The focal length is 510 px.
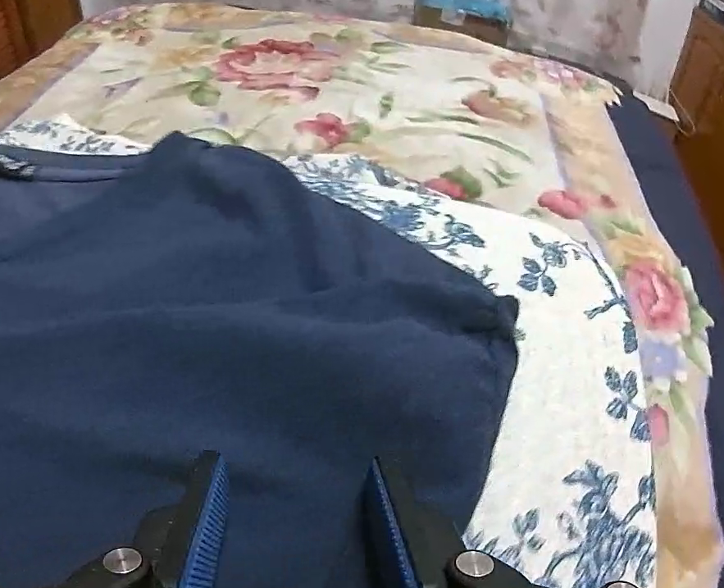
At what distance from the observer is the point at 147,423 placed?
0.132 meters

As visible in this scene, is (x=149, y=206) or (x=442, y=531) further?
(x=149, y=206)

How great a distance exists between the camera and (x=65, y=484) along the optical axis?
0.116m

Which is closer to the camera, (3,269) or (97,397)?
(97,397)

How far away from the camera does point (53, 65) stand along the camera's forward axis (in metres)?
0.896

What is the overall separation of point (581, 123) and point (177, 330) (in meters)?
0.990

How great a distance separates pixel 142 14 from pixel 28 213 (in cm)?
124.1

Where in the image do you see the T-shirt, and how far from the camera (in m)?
[146, 303], 0.159 m

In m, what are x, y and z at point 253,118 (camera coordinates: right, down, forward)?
(-0.172, -0.294, 0.795)

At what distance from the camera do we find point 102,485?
0.118 m

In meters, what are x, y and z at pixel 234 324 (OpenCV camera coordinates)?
(-0.040, 0.009, 0.156)

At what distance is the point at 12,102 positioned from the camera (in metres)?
0.763

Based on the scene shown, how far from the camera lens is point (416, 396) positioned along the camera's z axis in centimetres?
14.1

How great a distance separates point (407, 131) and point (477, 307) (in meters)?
0.700

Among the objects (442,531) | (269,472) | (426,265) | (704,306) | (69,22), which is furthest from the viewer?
(69,22)

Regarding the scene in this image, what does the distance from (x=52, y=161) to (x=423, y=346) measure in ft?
0.675

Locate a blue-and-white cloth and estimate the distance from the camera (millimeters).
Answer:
[572, 368], 169 millimeters

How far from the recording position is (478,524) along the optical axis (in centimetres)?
12.9

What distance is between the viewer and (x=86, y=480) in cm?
11.8
